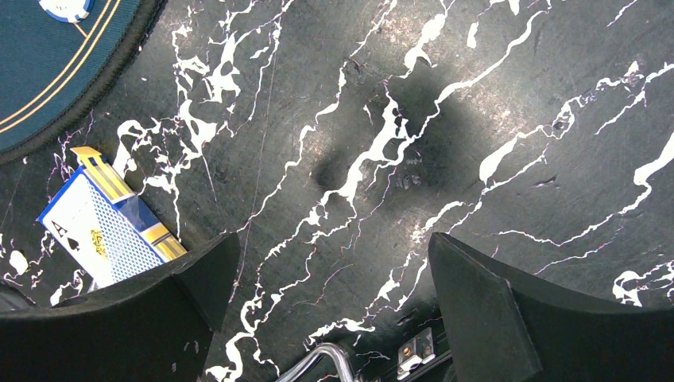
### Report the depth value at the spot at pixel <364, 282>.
0.223 m

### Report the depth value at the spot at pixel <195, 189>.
0.230 m

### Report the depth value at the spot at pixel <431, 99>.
0.181 m

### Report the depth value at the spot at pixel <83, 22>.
0.205 m

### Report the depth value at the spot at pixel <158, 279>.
0.091 m

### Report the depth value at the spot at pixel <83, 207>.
0.230 m

